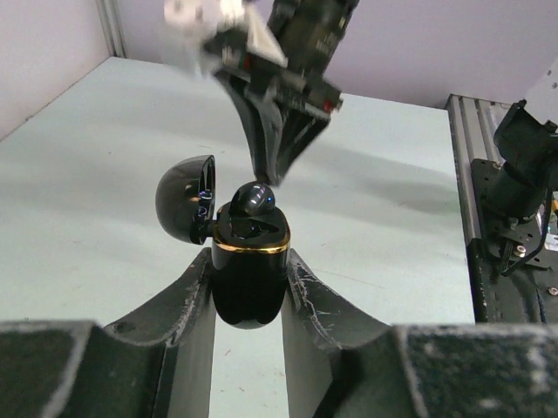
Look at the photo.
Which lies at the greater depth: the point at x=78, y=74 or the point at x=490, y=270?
The point at x=78, y=74.
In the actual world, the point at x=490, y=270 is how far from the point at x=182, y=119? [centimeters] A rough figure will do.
~51 cm.
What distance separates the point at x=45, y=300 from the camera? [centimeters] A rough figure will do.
~39 cm.
